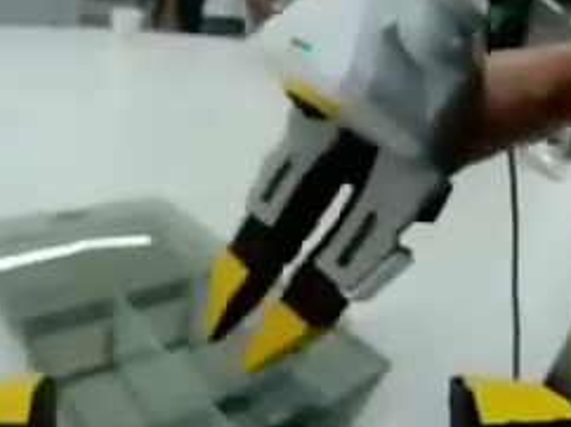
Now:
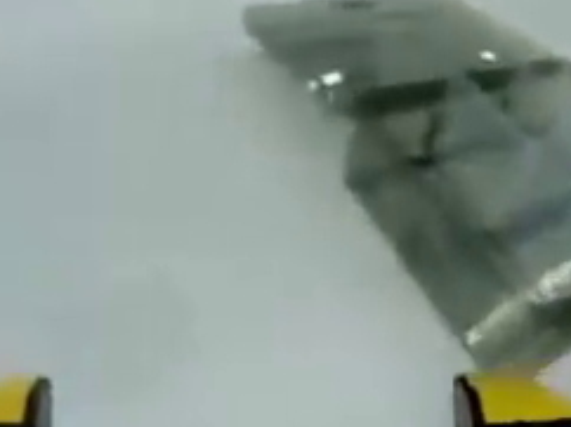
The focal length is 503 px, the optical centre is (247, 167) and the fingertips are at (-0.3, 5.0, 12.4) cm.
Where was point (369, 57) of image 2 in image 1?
[60, 274]
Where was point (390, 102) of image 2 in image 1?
[61, 322]
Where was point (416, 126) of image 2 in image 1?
[94, 338]
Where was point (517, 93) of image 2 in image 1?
[192, 302]
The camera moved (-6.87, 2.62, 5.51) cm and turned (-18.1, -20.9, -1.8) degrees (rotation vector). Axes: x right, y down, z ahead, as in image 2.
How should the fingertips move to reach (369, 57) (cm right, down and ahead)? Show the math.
In image 1: (60, 274)
Lens distortion: too large to triangulate
Depth by eye: about 27.7 cm
Right of the camera: about 7.0 cm
Down from the camera: about -6.2 cm
Offset = (right, down, depth) - fingertips = (7.0, -6.2, 27.7) - (-0.3, 5.0, 12.4) = (7.3, -11.2, 15.3) cm
If I closed now, would that point be between the fingertips? no
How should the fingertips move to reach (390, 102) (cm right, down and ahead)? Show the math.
In image 1: (61, 322)
Lens distortion: too large to triangulate
Depth by eye: about 21.6 cm
Right of the camera: about 6.3 cm
Down from the camera: about -2.9 cm
Offset = (right, down, depth) - fingertips = (6.3, -2.9, 21.6) - (-0.3, 5.0, 12.4) = (6.6, -7.9, 9.2) cm
If I closed now, would that point be between the fingertips? no
